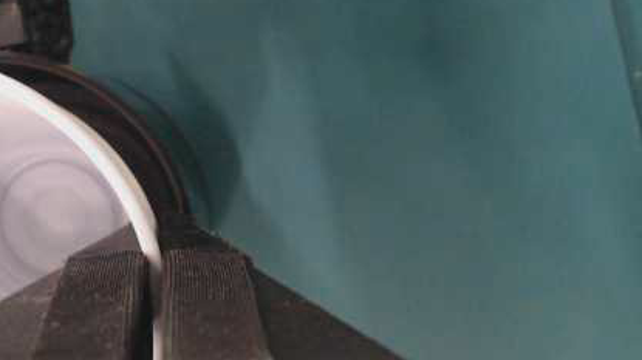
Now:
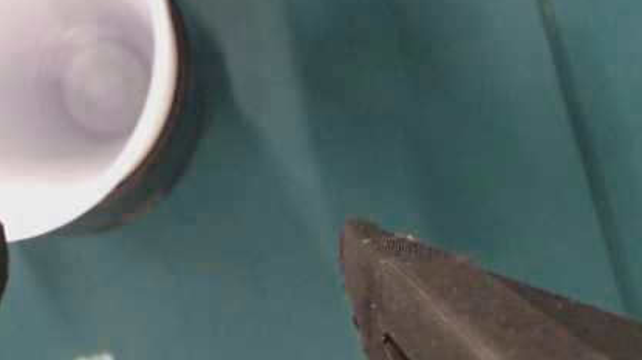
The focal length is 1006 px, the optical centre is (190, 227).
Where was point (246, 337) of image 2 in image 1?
out of view
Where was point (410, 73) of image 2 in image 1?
[464, 160]
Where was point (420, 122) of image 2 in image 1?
[474, 221]
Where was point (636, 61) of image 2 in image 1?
out of view
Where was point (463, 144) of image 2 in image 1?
[527, 246]
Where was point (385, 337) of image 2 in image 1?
on the gripper
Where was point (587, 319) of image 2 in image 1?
on the gripper
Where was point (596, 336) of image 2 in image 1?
on the gripper
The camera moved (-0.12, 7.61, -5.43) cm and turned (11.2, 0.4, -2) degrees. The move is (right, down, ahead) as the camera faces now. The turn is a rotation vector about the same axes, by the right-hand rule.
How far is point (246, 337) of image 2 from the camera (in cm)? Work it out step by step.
Match in image 1: out of view, so can't triangulate
Estimated depth ≈ 28.3 cm
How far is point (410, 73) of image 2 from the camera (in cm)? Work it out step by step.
Match in image 1: (464, 160)
Lens distortion: small
Corrected for the turn = (464, 160) rotated by (-11.2, -0.4, 2) degrees = (457, 367)
Parallax in y = 367 − 73 = 294 px
Pixels from centre = 367 − 227 = 140 px
Depth = (focal length × move down − pixels from centre × move ahead) / parallax = (1006 × 7.61 − 140 × (-5.43)) / 294 = (7655.66 − (-760.2)) / 294 = 8415.86 / 294 = 28.6 cm
